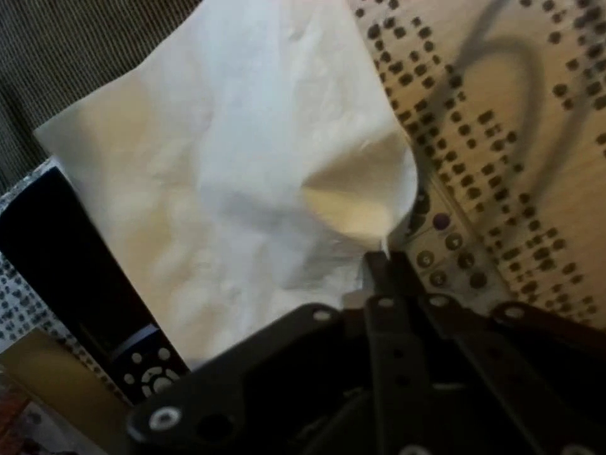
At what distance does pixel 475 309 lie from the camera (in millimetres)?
201

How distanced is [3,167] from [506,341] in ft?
1.840

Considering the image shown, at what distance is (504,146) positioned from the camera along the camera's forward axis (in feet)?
0.664

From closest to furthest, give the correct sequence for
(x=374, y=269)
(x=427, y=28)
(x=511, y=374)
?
(x=511, y=374), (x=374, y=269), (x=427, y=28)

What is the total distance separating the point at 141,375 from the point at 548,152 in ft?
0.745

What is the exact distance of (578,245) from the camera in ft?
0.681

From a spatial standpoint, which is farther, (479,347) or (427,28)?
(427,28)

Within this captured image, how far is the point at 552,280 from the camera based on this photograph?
0.704ft

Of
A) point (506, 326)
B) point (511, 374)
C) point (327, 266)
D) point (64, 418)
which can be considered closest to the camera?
point (511, 374)

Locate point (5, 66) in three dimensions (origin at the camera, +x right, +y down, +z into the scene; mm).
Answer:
(-309, -167, 484)

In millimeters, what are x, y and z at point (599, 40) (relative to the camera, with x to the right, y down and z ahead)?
(122, -77, 191)

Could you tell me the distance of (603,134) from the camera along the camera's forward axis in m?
0.195

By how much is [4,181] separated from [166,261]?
1.311 feet

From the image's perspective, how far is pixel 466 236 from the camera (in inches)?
7.66

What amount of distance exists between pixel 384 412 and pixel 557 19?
7.45 inches

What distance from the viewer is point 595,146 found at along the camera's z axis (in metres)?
0.196

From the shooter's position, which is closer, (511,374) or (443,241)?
(511,374)

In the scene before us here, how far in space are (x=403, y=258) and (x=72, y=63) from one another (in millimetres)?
442

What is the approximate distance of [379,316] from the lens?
0.120 m

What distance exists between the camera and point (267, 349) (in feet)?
0.348

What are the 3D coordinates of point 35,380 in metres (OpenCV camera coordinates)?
(-0.149, 0.085, 0.257)
